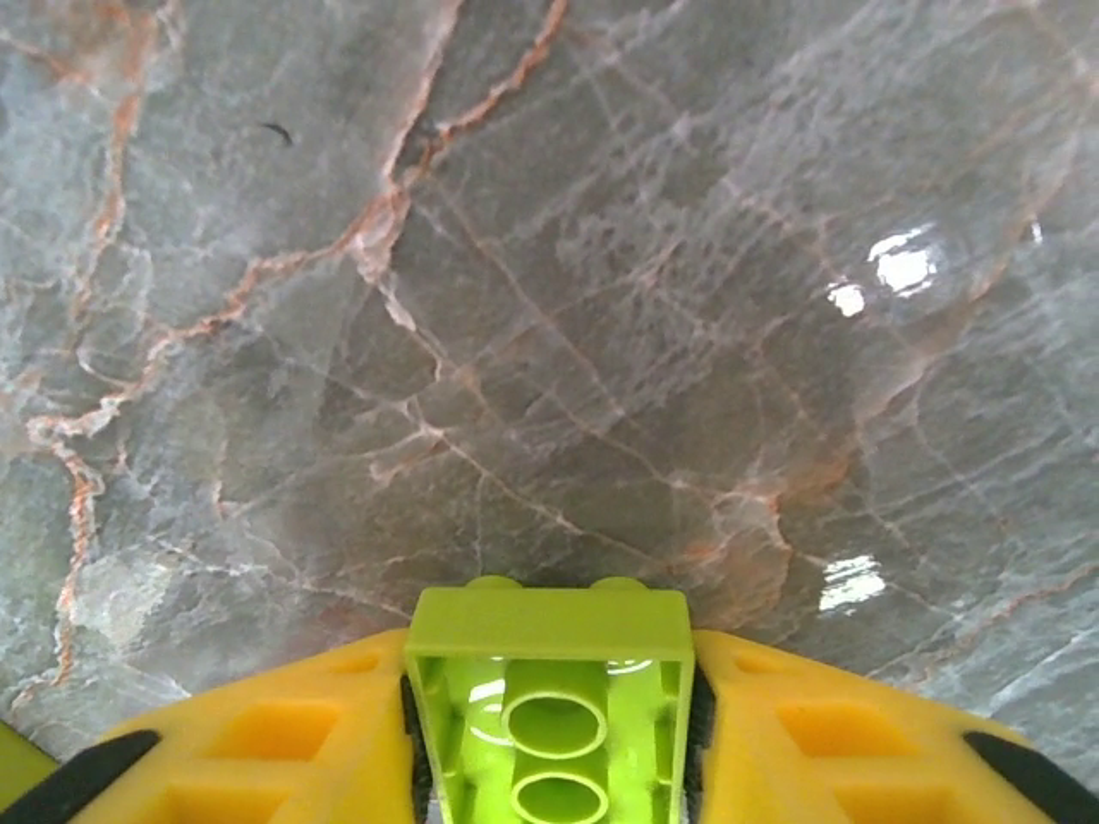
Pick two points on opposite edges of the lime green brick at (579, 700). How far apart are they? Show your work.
Real span ≈ 3.2 cm
Edges: (418, 700), (689, 700)
Span in pixels = 689 - 418 = 271 px
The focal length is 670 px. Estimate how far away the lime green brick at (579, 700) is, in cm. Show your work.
Depth = focal length * real span / span in pixels = 670 * 3.2 / 271 = 7.9 cm
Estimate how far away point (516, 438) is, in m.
0.075
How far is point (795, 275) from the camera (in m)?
0.064
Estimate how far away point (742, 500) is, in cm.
7.7
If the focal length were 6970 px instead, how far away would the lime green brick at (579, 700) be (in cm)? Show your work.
Depth = focal length * real span / span in pixels = 6970 * 3.2 / 271 = 82.3 cm
